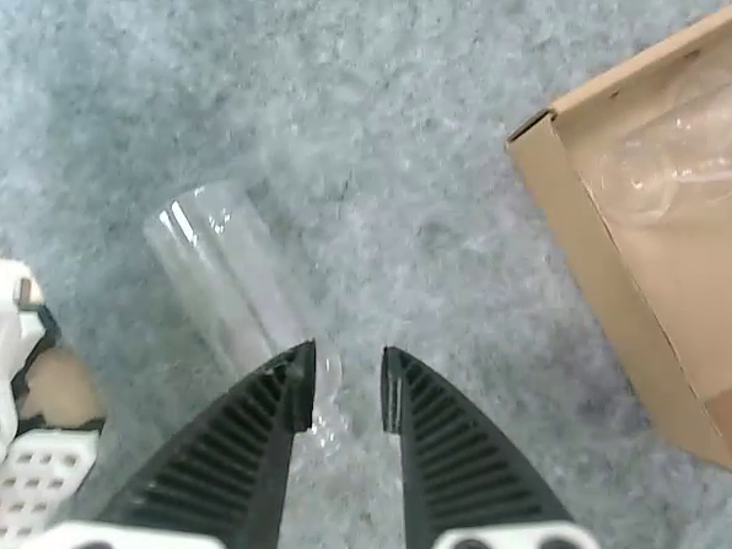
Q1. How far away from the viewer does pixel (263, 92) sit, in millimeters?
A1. 250 millimeters

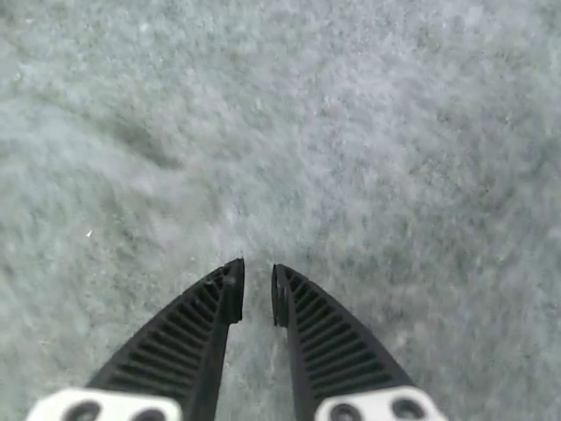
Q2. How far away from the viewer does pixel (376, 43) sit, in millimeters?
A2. 180 millimeters

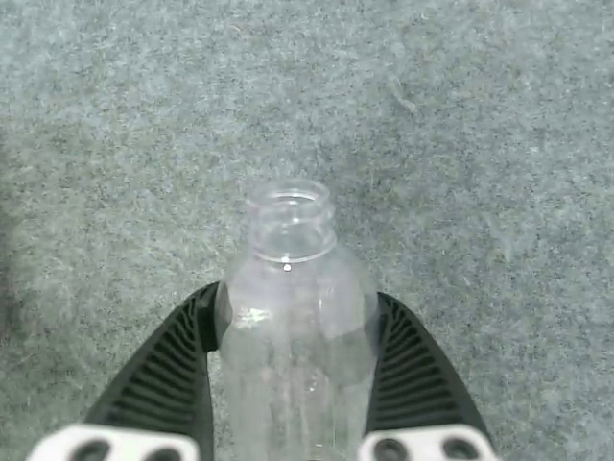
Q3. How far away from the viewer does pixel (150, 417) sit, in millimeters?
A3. 86 millimeters

